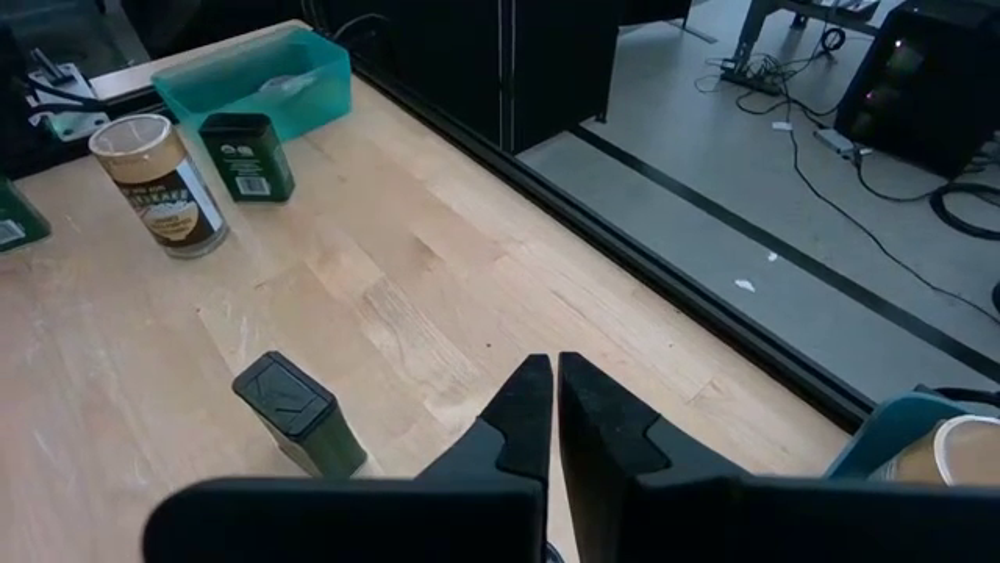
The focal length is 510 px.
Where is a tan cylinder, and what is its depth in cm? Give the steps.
Pixel: (136, 147)
Opposite edges: (133, 206), (191, 164)
Size in the image = √((191 - 133)² + (206 - 164)²) = 72 px
Actual size ≈ 5.7 cm
Distance from the camera = focal length · actual size / size in the image = 510 · 5.7 / 72 = 40.4 cm
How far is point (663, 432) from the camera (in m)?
0.070
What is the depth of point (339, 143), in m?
0.569
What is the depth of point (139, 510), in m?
0.310
